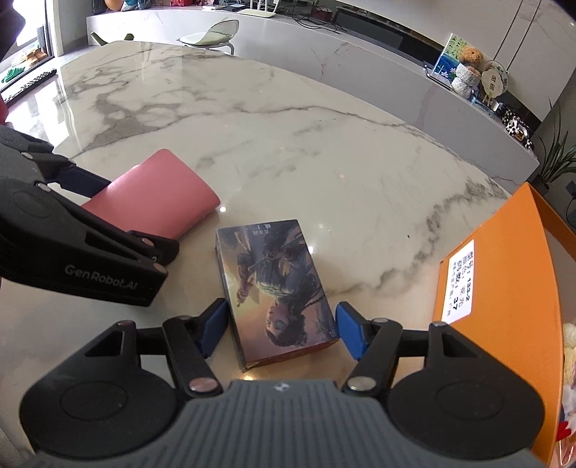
Calculate the distance from the surface at (x=415, y=274) to the surface at (x=215, y=26).
[A] 1343 millimetres
[B] 13269 millimetres
[C] 2882 millimetres
[D] 6184 millimetres

A

checking depth order, the surface at (x=415, y=274) or the surface at (x=382, y=73) nearer the camera?
[A] the surface at (x=382, y=73)
[B] the surface at (x=415, y=274)

B

How far is the surface at (x=492, y=239) from the surface at (x=453, y=284)?
[A] 28 millimetres
[B] 50 millimetres

B

Guess how far the surface at (x=215, y=26) is from the lens.
[A] 934 millimetres
[B] 1867 millimetres

A

If you measured straight from the surface at (x=261, y=51) to the surface at (x=382, y=73) with a ruler, what would you get?
[A] 1192 millimetres
[B] 666 millimetres

B

Need depth of the surface at (x=417, y=208) from the camera.
[A] 78 millimetres
[B] 142 millimetres
[C] 259 millimetres

C

